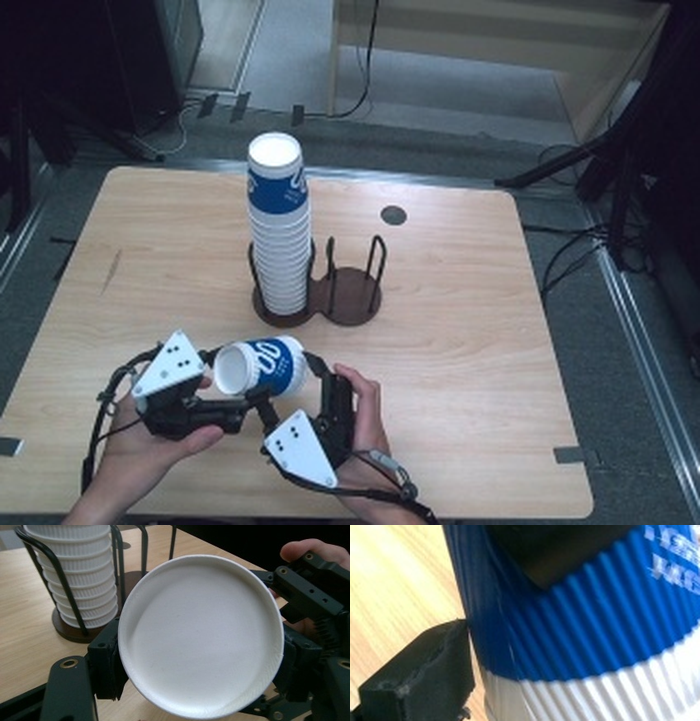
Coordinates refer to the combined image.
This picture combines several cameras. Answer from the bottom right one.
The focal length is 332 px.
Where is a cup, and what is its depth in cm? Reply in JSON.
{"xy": [589, 642], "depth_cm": 6.3}
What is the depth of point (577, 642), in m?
0.06
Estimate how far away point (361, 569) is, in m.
0.23
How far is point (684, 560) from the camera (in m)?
0.07
